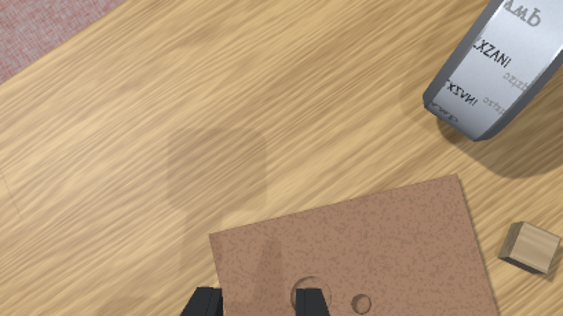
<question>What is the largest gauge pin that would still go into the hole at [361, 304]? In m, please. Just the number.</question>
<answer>0.010</answer>
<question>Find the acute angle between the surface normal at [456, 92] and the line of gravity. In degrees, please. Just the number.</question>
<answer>67</answer>
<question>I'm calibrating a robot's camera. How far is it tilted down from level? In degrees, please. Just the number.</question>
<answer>78</answer>
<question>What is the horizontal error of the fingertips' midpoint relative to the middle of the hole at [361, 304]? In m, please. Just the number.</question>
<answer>0.040</answer>
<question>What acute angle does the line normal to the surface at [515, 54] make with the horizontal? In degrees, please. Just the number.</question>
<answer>58</answer>
